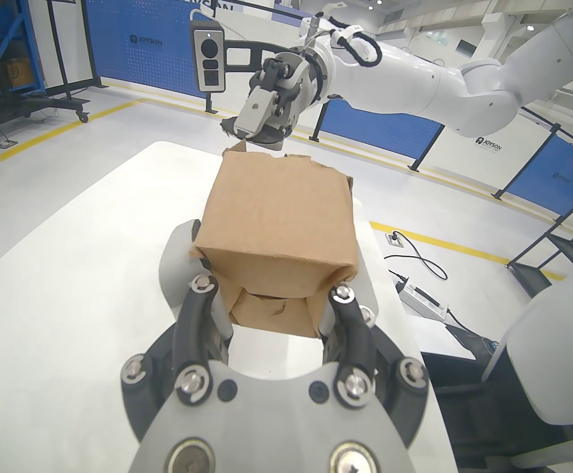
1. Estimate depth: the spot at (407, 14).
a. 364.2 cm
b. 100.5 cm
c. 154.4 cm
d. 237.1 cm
a
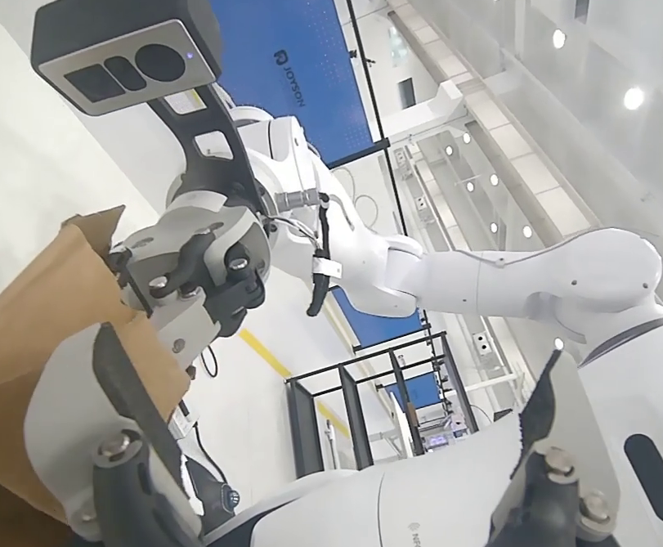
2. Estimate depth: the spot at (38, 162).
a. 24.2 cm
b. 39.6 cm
b
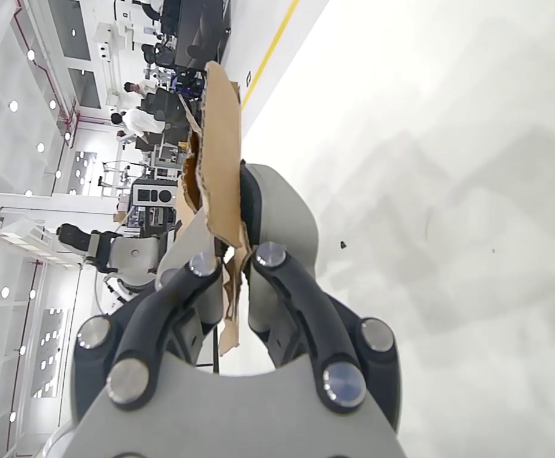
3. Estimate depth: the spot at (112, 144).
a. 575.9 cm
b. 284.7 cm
a
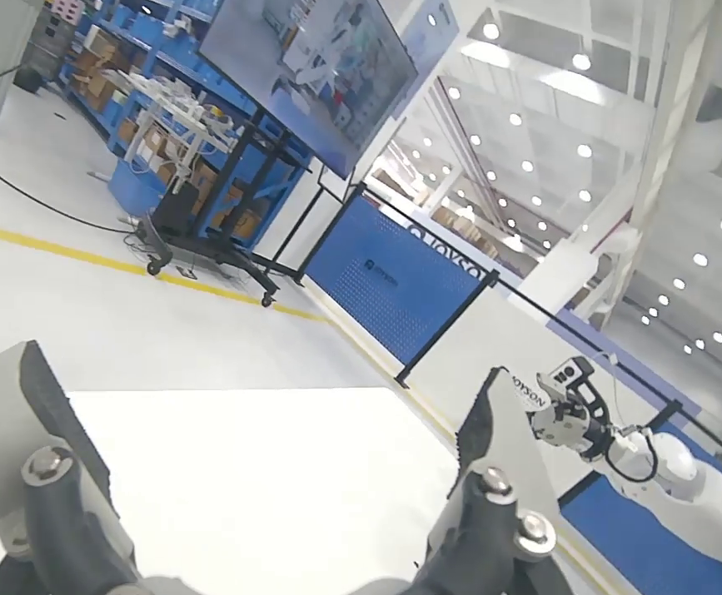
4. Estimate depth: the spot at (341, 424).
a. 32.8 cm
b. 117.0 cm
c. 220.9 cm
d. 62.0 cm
d
